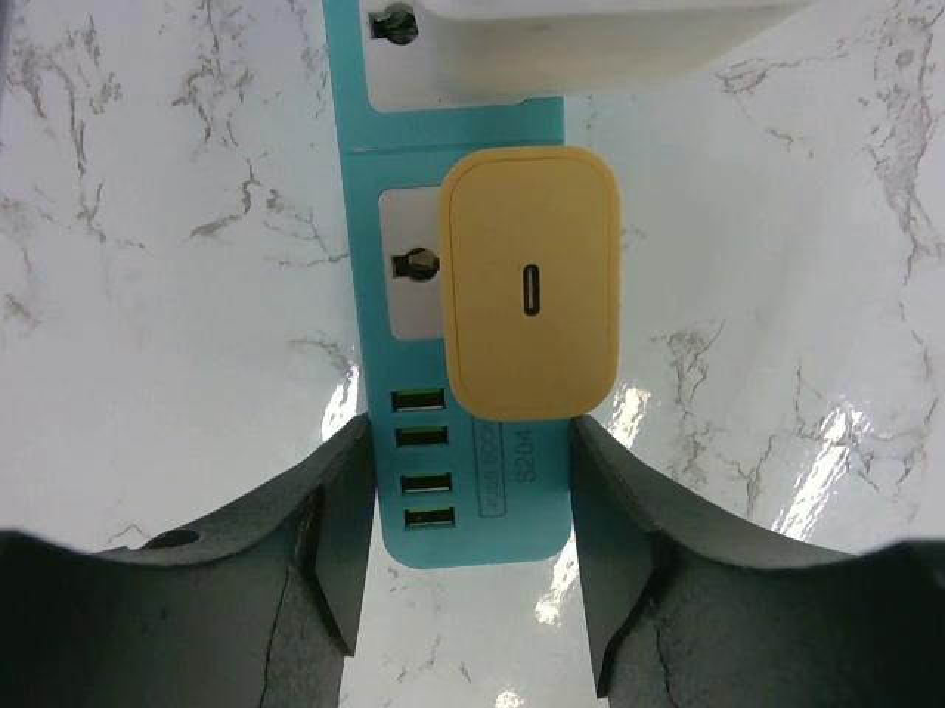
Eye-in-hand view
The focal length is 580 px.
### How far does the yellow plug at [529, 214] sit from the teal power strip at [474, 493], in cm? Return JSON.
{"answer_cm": 6.8}

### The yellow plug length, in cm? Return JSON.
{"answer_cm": 4.8}

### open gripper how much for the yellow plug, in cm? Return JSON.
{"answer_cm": 3.1}

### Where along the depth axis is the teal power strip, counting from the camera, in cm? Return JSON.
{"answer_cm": 13.6}

